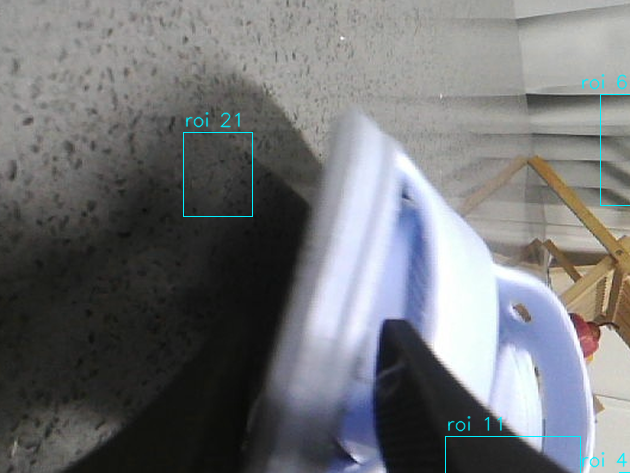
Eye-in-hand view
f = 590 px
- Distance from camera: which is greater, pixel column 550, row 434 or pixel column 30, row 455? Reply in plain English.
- Pixel column 550, row 434.
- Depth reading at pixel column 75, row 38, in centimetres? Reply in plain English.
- 11.6 centimeters, roughly.
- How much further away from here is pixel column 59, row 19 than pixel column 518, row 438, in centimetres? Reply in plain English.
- 3.3 centimeters more distance.
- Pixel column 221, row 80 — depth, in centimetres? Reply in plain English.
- The depth is 16.0 centimeters.
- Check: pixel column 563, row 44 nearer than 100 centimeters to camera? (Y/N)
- Y
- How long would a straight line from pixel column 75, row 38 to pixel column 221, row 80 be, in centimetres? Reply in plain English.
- About 5.0 centimeters.
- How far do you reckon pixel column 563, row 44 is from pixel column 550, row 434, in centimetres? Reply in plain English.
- It comes to 63.4 centimeters.
